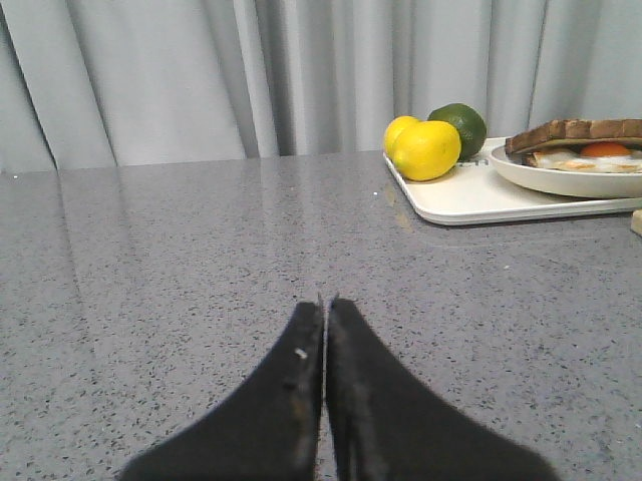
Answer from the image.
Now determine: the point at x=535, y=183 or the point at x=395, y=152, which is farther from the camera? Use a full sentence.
For the point at x=535, y=183 versus the point at x=395, y=152, the deeper object is the point at x=395, y=152.
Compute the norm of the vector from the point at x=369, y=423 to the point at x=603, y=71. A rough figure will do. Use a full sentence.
The 3D distance between the point at x=369, y=423 and the point at x=603, y=71 comes to 798 mm.
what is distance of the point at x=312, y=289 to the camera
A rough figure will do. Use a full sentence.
From the look of it, the point at x=312, y=289 is 335 mm from the camera.
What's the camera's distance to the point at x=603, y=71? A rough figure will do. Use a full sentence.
The depth of the point at x=603, y=71 is 717 mm.
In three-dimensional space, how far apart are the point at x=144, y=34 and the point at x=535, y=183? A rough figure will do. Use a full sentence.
The point at x=144, y=34 and the point at x=535, y=183 sit about 514 mm from each other.
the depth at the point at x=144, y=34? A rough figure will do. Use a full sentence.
In this image, the depth of the point at x=144, y=34 is roughly 648 mm.
